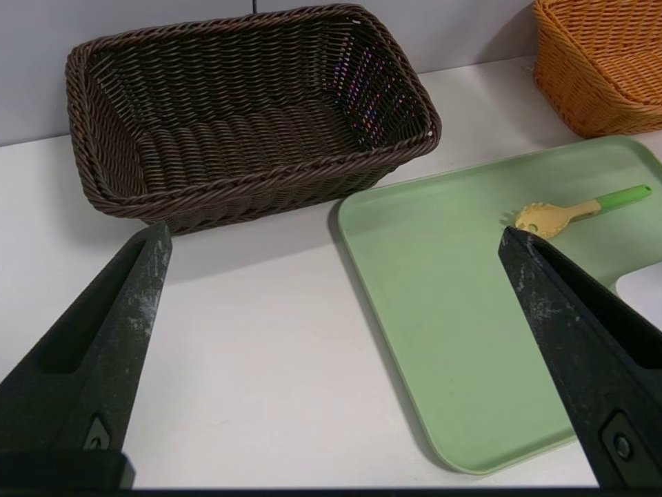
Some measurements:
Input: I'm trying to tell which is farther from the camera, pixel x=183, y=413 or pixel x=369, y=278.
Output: pixel x=369, y=278
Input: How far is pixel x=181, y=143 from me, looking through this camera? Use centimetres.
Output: 46 cm
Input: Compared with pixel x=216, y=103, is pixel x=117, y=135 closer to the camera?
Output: yes
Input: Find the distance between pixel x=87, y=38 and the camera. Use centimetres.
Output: 39 cm
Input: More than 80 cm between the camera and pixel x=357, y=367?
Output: no
